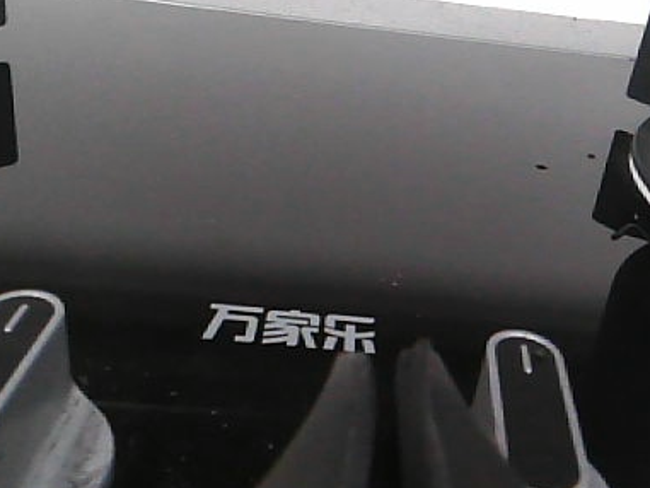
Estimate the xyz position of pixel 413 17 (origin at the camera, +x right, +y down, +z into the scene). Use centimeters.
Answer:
(5.4, -13.9, 50.5)

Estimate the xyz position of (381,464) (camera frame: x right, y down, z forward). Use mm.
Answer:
(7, 28, 111)

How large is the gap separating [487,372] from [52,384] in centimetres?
8.3

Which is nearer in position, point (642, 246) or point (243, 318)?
point (243, 318)

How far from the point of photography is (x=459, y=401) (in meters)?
0.096

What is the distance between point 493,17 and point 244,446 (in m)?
0.394

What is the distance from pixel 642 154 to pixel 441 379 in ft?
0.873

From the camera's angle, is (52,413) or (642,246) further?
(642,246)

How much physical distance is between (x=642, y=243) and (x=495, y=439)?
173 mm

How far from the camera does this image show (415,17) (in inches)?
19.92

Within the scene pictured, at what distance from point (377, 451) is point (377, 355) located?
12.5cm

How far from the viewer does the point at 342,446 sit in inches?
3.47

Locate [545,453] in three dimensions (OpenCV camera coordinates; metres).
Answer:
(0.037, 0.035, 0.143)

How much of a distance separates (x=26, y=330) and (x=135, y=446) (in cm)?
4.7

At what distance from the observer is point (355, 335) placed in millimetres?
238

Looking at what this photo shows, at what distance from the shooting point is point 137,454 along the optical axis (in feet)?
0.648

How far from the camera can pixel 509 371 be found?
0.161 m

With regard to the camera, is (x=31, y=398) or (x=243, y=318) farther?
(x=243, y=318)

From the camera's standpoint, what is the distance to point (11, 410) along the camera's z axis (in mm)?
153

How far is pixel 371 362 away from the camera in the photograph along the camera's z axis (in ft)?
0.355

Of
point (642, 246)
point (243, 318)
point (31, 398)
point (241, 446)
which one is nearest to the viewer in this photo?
point (31, 398)

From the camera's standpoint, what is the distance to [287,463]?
0.282 ft

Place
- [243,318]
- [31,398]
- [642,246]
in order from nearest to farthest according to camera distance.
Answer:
[31,398], [243,318], [642,246]
